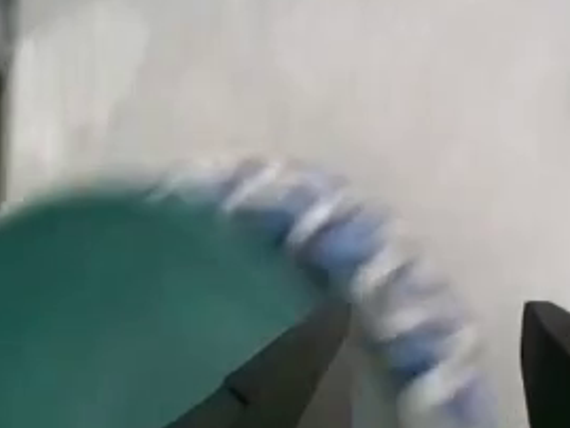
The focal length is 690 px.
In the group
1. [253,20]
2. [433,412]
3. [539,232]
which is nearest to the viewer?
[433,412]

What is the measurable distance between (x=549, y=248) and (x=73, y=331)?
0.18 metres

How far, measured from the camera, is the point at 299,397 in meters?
0.07

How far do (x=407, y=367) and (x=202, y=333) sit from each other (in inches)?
3.70

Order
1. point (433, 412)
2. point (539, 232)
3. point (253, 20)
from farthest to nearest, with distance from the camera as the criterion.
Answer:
point (253, 20), point (539, 232), point (433, 412)

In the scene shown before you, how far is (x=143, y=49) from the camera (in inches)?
13.72

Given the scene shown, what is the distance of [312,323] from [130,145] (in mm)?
258

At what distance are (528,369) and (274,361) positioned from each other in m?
0.04

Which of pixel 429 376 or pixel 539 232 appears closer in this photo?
pixel 429 376

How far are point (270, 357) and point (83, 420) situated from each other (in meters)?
0.21

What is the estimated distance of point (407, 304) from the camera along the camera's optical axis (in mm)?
202

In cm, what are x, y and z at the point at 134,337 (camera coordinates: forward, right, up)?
(27.1, -5.7, -4.8)

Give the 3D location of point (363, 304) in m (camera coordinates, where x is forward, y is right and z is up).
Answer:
(0.203, 0.024, -0.027)

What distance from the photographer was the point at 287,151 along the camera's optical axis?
11.80 inches

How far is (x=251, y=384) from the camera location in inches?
2.96

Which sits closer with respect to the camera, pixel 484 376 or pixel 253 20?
pixel 484 376

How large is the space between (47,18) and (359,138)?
194mm

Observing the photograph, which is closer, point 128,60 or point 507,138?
point 507,138

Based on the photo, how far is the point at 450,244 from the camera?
260 mm

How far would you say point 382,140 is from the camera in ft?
0.93

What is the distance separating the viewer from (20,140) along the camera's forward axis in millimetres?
361

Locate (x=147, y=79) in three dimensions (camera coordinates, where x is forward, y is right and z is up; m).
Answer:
(0.342, -0.066, 0.065)

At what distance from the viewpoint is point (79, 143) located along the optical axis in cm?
34.8
